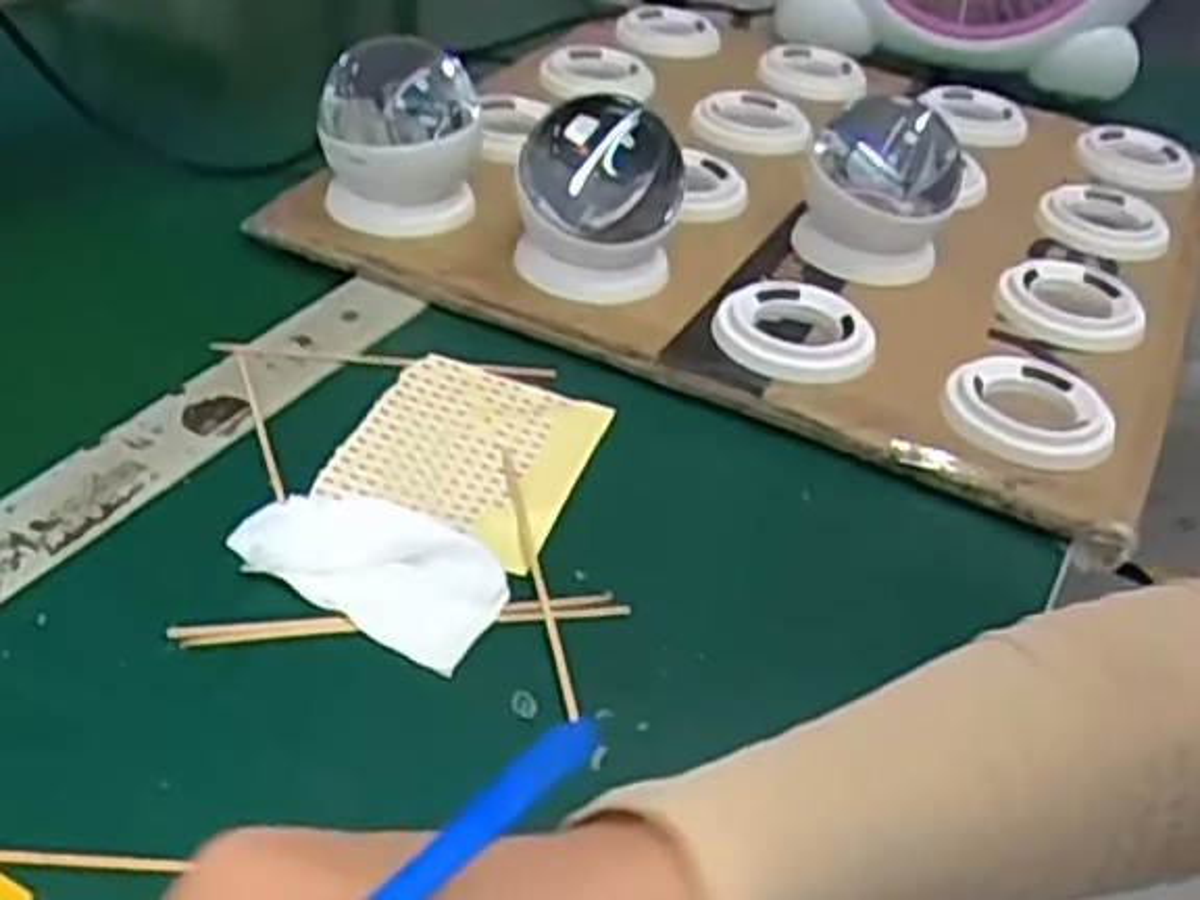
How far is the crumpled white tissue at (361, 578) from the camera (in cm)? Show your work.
Endpoints: (262, 508), (488, 628)
Physical size ≈ 8.8 cm
Size in pixels = √((488 − 262)² + (628 − 508)²) = 256 px
Focal length ≈ 1280 px
Distance = focal length × physical size ÷ size in pixels = 1280 × 8.8 ÷ 256 = 44.0 cm
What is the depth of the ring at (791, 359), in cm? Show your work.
Endpoints: (713, 316), (876, 349)
Physical size ≈ 7.5 cm
Size in pixels = √((876 − 713)² + (349 − 316)²) = 166 px
Distance = focal length × physical size ÷ size in pixels = 1280 × 7.5 ÷ 166 = 57.8 cm
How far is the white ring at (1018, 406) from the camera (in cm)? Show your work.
Endpoints: (944, 385), (1115, 438)
Physical size ≈ 7.6 cm
Size in pixels = √((1115 − 944)² + (438 − 385)²) = 179 px
Distance = focal length × physical size ÷ size in pixels = 1280 × 7.6 ÷ 179 = 54.3 cm
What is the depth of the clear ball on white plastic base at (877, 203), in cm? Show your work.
Endpoints: (877, 95), (877, 286)
Physical size ≈ 9.4 cm
Size in pixels = 286 − 95 = 191 px
Distance = focal length × physical size ÷ size in pixels = 1280 × 9.4 ÷ 191 = 63.0 cm
